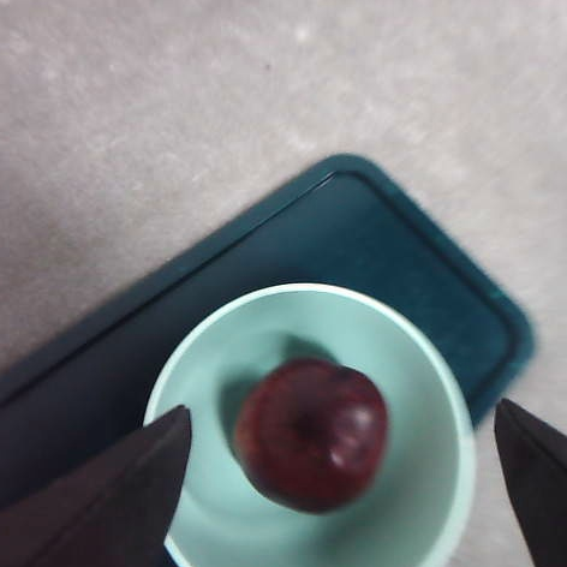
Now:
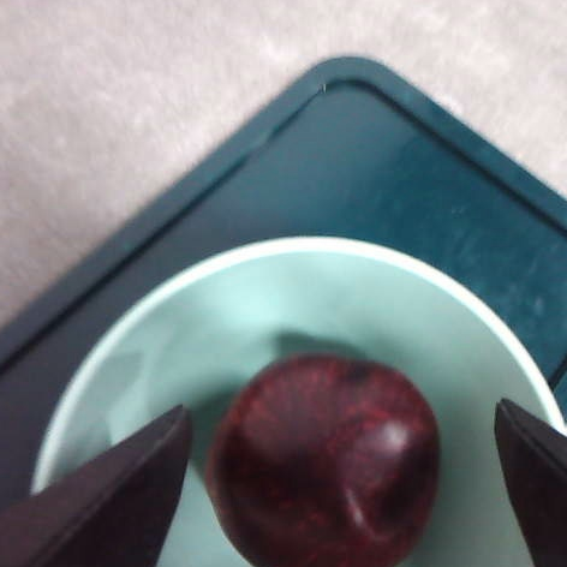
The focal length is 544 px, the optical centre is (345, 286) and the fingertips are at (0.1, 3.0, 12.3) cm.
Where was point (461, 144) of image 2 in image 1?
[424, 229]
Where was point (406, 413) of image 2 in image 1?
[371, 402]
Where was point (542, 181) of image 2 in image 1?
[476, 264]
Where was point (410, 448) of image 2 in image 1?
[373, 422]
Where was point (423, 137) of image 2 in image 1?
[397, 220]
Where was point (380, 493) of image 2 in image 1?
[352, 445]
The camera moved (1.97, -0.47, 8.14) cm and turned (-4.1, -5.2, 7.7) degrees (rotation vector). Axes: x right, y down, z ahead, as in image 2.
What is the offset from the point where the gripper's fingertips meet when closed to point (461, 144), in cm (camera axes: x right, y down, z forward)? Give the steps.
Match in image 1: (424, 229)
Lens distortion: small
Corrected for the turn = (424, 229) rotated by (4.1, 5.2, -7.7) degrees = (465, 174)
Disparity in y = 174 − 144 = 30 px
Pixels from centre = 174 − 286 = -112 px
Depth = (focal length × move down − pixels from centre × move ahead) ÷ disparity = (544 × (-0.47) − (-112) × 8.14) ÷ 30 = (-255.68 − (-911.68)) ÷ 30 = 656 ÷ 30 = 21.9 cm
Right of the camera = (x − centre x) × depth ÷ focal length = (461 − 345) × 21.9 ÷ 544 = 4.7 cm
Down from the camera = (y − centre y) × depth ÷ focal length = (144 − 286) × 21.9 ÷ 544 = -5.7 cm
From the fingertips = (right, down, depth) − fingertips = (4.7, -5.7, 21.9) − (0.1, 3.0, 12.3) = (4.6, -8.7, 9.6) cm
Between the fingers? no
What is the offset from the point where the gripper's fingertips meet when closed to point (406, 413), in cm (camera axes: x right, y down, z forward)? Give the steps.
Match in image 1: (371, 402)
Lens distortion: small
Corrected for the turn = (371, 402) rotated by (4.1, 5.2, -7.7) degrees = (433, 355)
Disparity in y = 355 − 413 = -58 px
Pixels from centre = 355 − 286 = 69 px
Depth = (focal length × move down − pixels from centre × move ahead) ÷ disparity = (544 × (-0.47) − 69 × 8.14) ÷ (-58) = (-255.68 − 561.66) ÷ (-58) = -817.34 ÷ (-58) = 14.1 cm
Right of the camera = (x − centre x) × depth ÷ focal length = (406 − 345) × 14.1 ÷ 544 = 1.6 cm
Down from the camera = (y − centre y) × depth ÷ focal length = (413 − 286) × 14.1 ÷ 544 = 3.3 cm
From the fingertips = (right, down, depth) − fingertips = (1.6, 3.3, 14.1) − (0.1, 3.0, 12.3) = (1.5, 0.3, 1.8) cm
Between the fingers? no
